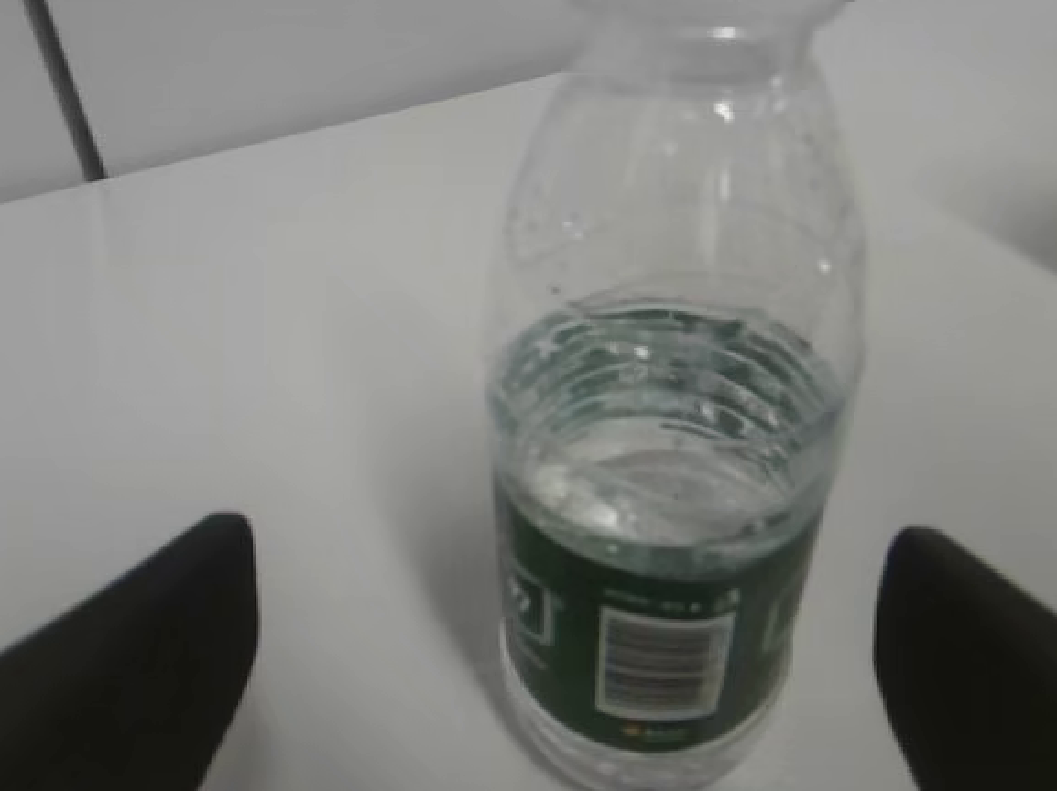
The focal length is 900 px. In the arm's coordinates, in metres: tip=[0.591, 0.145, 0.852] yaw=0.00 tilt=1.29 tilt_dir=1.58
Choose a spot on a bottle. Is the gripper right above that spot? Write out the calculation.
Bottle: pixel (671, 462)
Spot straight below the gripper: below the image
Gap right in the image ~ 0.015 m
Gap up in the image ~ 0.020 m
Image right, in the arm's axes = (cos(yaw), sin(yaw)) = (cos(0.00), sin(0.00)) = (1.000, 0.000)
Image up, in the arm's axes = (-sin(yaw), cos(yaw)) = (0.000, 1.000)
Move = gap right * image right + gap up * image up = 0.015 * (1.000, 0.000) + 0.020 * (0.000, 1.000) = (0.015, 0.020) m
New position = tip + move = (0.591, 0.145) + (0.015, 0.020) = (0.606, 0.165) m
Distance to move = sqrt(0.015**2 + 0.020**2) = 0.025 m
Lined up (within 0.02 m)? 0.025 >= 0.02, so no
